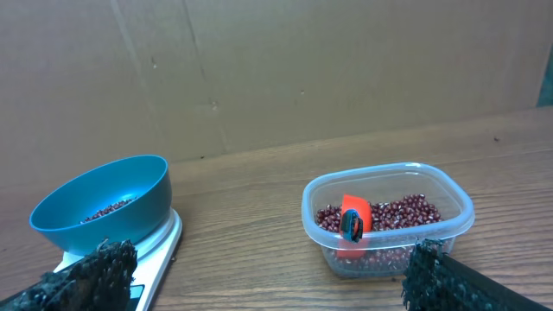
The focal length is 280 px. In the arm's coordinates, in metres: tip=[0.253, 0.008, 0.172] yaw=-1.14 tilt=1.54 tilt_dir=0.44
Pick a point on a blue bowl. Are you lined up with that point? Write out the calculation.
Blue bowl: at (133, 177)
Spot straight below the gripper: below the picture
Offset right in the picture ≈ -0.253 m
Offset up in the picture ≈ 0.312 m
Picture right, in the arm's axes = (cos(yaw), sin(yaw)) = (cos(-1.14), sin(-1.14)) = (0.418, -0.909)
Picture up, in the arm's axes = (-sin(yaw), cos(yaw)) = (0.909, 0.418)
Move = offset right × picture right + offset up × picture up = -0.253 × (0.418, -0.909) + 0.312 × (0.909, 0.418) = (0.178, 0.360) m
Target = tip + move = (0.253, 0.008) + (0.178, 0.360) = (0.431, 0.368) m
Distance to move = √(0.178² + 0.360²) = 0.402 m
Lined up (within 0.02 m)? 0.402 ≥ 0.02, so no
